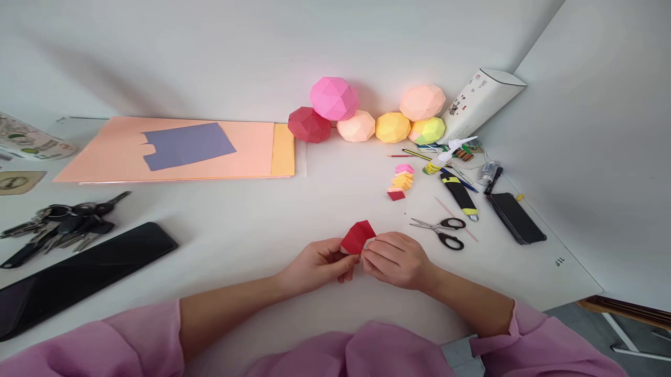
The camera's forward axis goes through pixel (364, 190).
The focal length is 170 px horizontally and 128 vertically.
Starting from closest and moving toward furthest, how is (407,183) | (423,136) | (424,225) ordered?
(424,225), (407,183), (423,136)

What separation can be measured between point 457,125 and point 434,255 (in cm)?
41.4

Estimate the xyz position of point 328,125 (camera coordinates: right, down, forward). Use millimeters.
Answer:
(-81, -193, 373)

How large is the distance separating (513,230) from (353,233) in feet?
1.176

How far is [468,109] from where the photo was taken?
38.7 cm

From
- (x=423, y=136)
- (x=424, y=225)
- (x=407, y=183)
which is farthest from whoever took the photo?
(x=423, y=136)

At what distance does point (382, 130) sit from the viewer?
1.344 ft

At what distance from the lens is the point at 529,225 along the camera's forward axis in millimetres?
441

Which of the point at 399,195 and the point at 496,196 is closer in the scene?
the point at 399,195

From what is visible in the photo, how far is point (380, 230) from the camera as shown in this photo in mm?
319

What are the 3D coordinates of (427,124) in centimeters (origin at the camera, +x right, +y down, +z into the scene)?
(15.7, -21.7, 41.5)

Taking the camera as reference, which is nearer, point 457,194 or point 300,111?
point 300,111

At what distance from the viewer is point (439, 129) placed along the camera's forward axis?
16.67 inches

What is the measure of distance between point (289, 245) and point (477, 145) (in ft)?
2.053

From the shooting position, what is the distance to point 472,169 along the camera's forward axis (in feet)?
1.532

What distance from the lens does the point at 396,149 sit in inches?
17.97

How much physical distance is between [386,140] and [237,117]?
36.6cm

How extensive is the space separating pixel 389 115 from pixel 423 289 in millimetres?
443

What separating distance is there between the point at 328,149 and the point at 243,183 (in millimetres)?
207

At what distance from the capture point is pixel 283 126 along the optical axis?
1.379 feet

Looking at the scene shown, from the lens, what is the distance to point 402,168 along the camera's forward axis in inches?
15.84

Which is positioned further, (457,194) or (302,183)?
(457,194)

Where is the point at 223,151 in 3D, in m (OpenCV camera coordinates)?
(-0.295, -0.109, 0.351)
